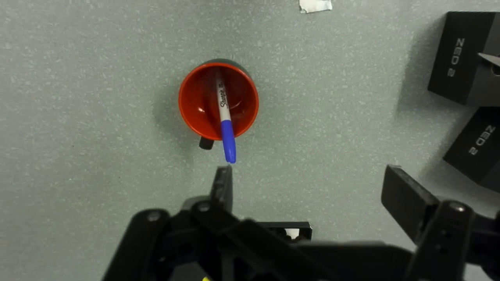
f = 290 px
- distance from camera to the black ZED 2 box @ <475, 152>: 0.39 m
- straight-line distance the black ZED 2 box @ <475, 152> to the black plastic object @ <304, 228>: 0.27 m
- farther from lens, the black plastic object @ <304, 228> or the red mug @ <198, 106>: the black plastic object
